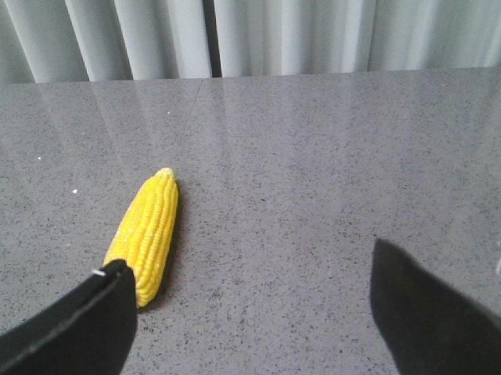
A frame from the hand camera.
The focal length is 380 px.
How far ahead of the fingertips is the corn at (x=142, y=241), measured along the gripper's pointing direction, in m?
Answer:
around 0.198 m
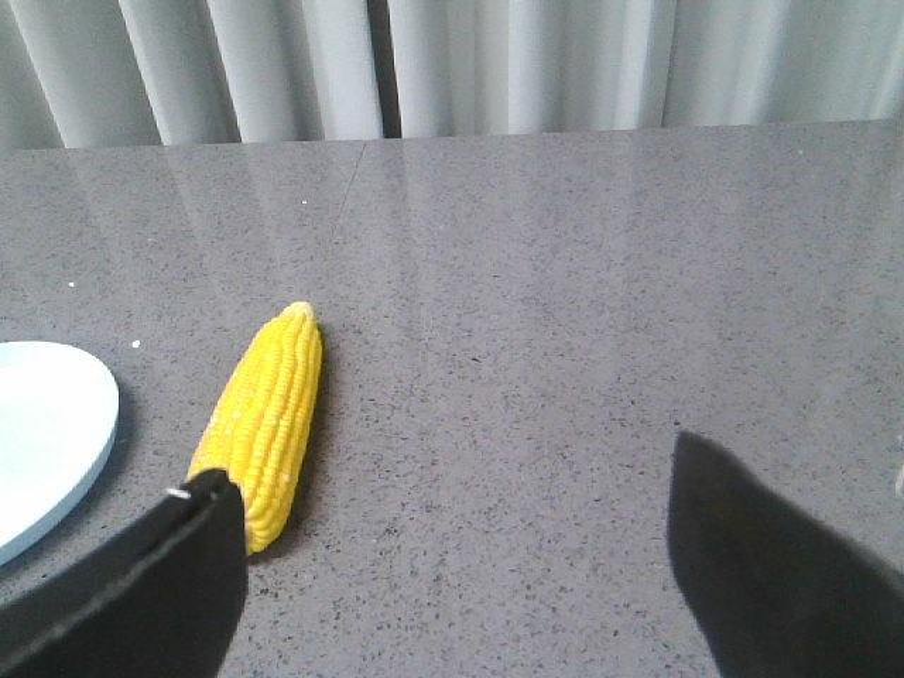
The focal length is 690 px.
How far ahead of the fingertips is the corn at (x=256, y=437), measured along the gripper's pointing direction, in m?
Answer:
around 0.197 m
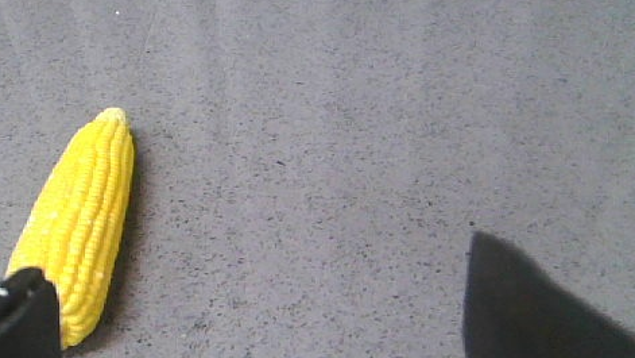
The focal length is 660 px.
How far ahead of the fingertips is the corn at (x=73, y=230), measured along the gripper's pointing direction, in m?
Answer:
around 0.202 m
